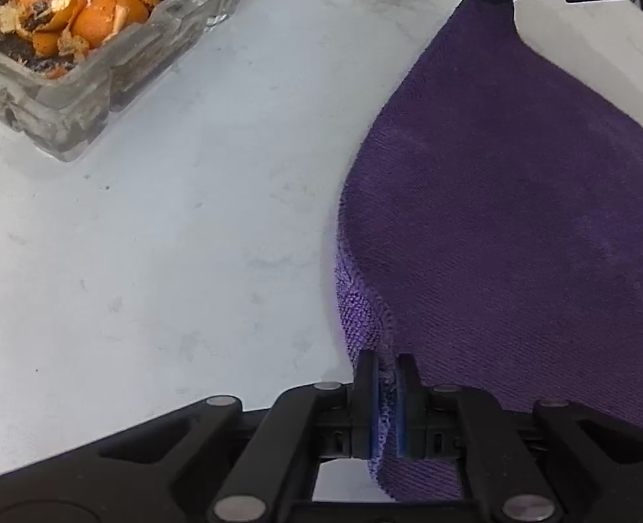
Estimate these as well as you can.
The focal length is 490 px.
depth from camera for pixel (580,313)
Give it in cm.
21.7 centimeters.
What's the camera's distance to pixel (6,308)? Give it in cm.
16.3 centimeters.
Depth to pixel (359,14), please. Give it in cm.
28.4 centimeters.
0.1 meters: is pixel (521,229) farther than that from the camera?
Yep.
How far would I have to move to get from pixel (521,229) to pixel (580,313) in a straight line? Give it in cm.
5.3 centimeters.
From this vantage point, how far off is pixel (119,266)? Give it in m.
0.182 meters.
